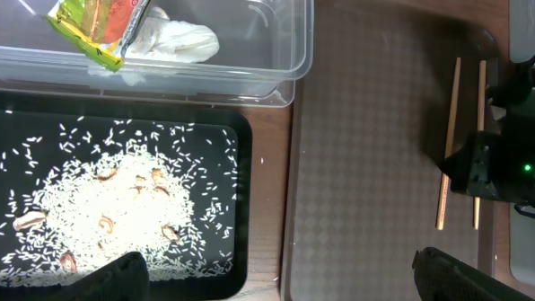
the black tray at (39, 110) left/right of gripper = left
remaining stroke from the gripper tips to the black tray at (39, 110) = 20.5 cm
